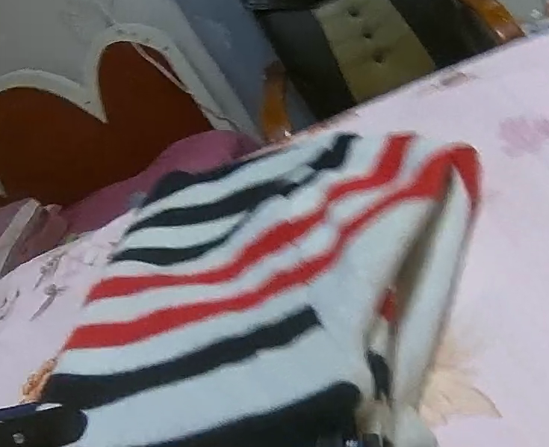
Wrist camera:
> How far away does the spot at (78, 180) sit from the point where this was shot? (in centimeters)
approx. 203.5 centimeters
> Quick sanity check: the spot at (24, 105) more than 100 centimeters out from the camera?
yes
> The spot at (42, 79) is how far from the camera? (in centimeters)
approx. 186.6 centimeters
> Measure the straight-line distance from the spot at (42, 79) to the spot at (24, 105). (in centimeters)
approx. 13.7 centimeters
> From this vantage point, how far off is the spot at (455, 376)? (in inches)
approx. 7.7 inches
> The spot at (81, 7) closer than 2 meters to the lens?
yes
